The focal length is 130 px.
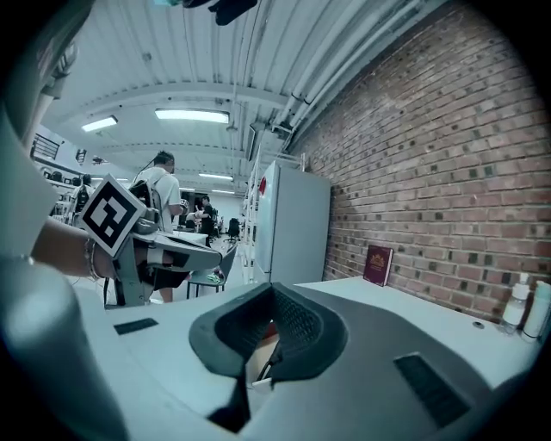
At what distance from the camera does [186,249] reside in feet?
0.441

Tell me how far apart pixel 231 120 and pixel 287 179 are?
2.106 metres

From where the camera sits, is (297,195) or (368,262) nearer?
(368,262)

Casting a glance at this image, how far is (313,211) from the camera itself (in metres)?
1.050

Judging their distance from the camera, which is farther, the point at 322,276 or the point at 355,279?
the point at 322,276

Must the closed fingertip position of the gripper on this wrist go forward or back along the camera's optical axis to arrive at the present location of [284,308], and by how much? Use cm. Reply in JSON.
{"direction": "back", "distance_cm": 1.9}

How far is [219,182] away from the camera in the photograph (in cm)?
410.1

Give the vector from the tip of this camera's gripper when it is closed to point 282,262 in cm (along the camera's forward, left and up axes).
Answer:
(87.2, -6.5, -27.1)

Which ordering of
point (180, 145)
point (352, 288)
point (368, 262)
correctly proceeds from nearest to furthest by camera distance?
point (352, 288) → point (368, 262) → point (180, 145)

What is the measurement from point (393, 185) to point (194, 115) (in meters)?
2.474

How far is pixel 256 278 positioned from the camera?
4.043 feet

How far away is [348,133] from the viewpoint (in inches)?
37.64

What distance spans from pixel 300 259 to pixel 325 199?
1.831 ft

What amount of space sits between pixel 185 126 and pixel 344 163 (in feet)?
10.372

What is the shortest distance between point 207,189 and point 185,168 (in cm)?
123.7

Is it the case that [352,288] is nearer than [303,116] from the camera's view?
Yes

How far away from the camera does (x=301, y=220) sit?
101.9cm

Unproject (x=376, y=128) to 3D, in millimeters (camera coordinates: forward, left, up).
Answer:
(681, -727, 657)

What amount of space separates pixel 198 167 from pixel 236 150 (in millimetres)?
1786

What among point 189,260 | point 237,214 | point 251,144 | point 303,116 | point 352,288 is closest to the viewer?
point 189,260

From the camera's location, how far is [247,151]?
9.082ft

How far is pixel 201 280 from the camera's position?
43.78 inches

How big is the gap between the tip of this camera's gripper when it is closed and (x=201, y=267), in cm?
9.8

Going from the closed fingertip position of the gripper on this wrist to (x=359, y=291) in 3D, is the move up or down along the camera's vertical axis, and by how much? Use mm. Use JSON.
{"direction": "down", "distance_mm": 316}

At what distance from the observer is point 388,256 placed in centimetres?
57.5

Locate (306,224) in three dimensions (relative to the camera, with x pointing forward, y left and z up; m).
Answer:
(1.031, -0.254, -0.033)

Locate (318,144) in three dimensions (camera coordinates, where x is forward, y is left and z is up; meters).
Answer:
(1.417, -0.532, 0.926)
